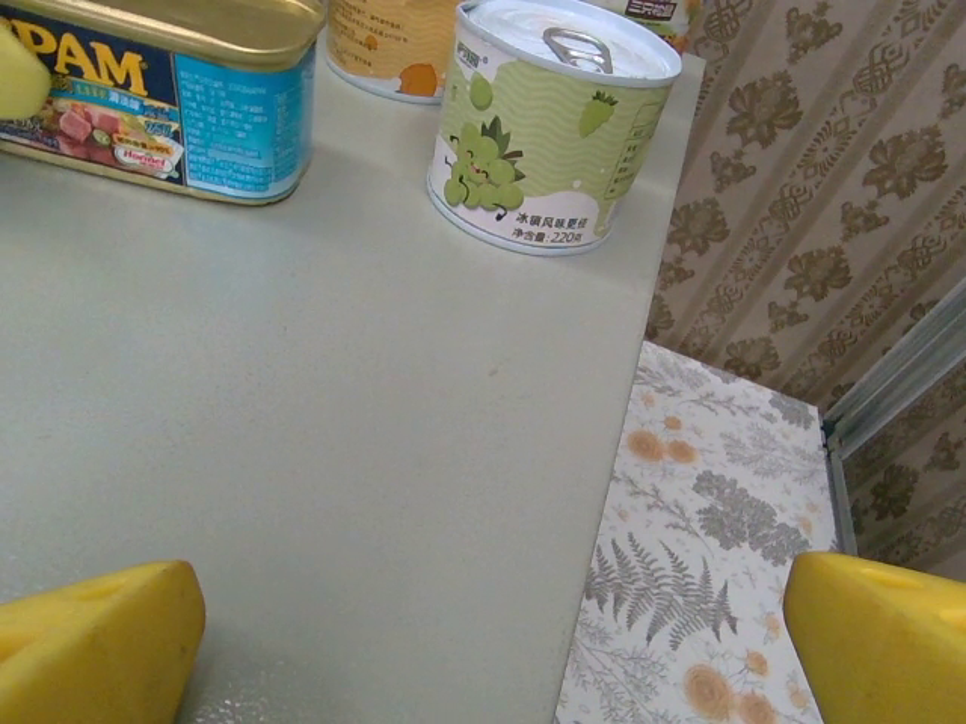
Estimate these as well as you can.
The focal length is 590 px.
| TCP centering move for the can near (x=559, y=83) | 20 mm to the right / 73 mm up |
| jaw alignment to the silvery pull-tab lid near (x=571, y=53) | 25 mm to the right / 81 mm up |
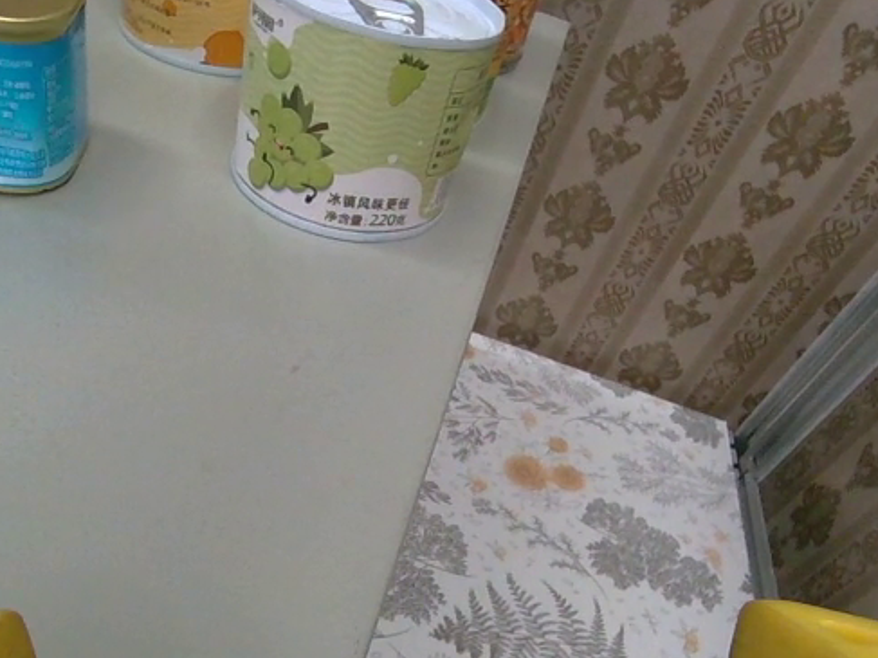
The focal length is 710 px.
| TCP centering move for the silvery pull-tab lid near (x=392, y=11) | 5 mm to the right / 80 mm up |
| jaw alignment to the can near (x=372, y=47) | 1 mm to the left / 71 mm up |
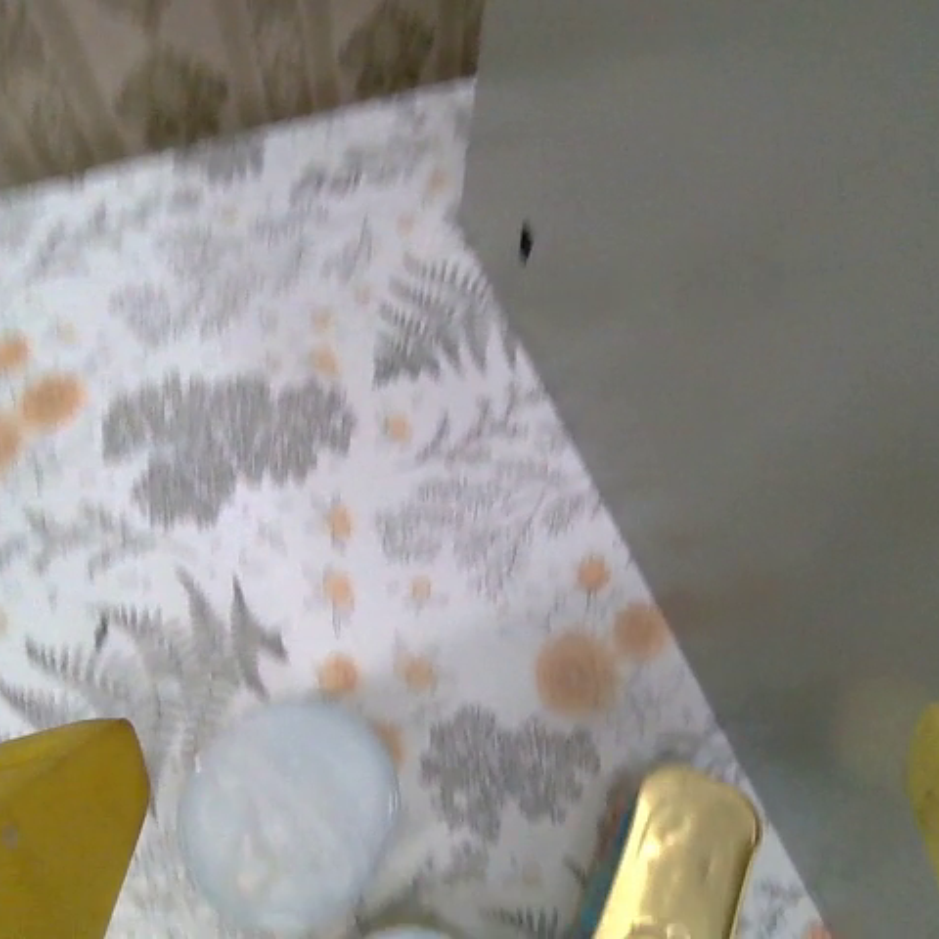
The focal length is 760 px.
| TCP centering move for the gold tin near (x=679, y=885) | 67 mm to the right / 213 mm down |
